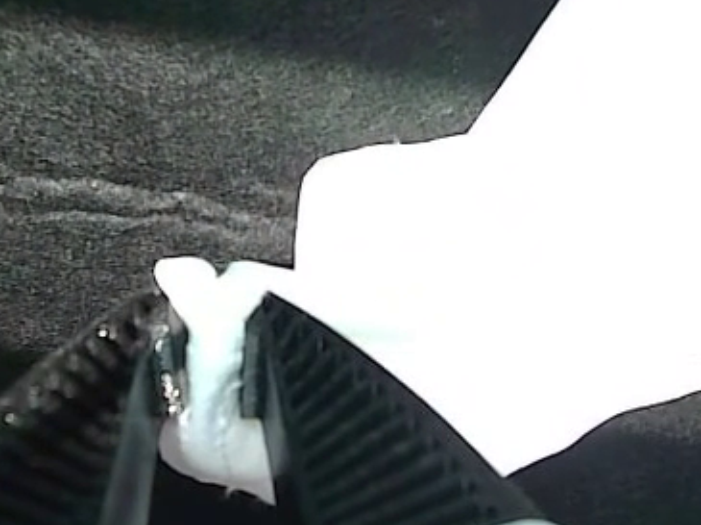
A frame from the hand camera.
Distance from the spot at pixel (8, 250) to the spot at pixel (436, 499) (mm)? Tell me briefly.
Answer:
Around 125 millimeters.
How far is the spot at pixel (75, 10) from me, looking through this camera (mm)? Answer in a sentence.
Answer:
Its depth is about 166 millimeters.
what depth is the spot at pixel (58, 427) at
Report lengths in mm. Tell me briefly.
Answer:
100 millimeters, roughly.
Say the depth of the spot at pixel (169, 254). Report lengths in mm. Tell me briefly.
Answer:
Looks like 190 millimeters.
Would the spot at pixel (436, 499) be more than 40 millimeters from the camera in this shot? Yes or no?
Answer:
Yes
How far is the spot at pixel (8, 250) from me, looking through this camera (mm)? Tell me briefly.
Answer:
Roughly 184 millimeters from the viewpoint.
Need depth of the spot at pixel (256, 29) from the camera. Report lengths in mm. Tell me briefly.
Answer:
About 172 millimeters from the camera.
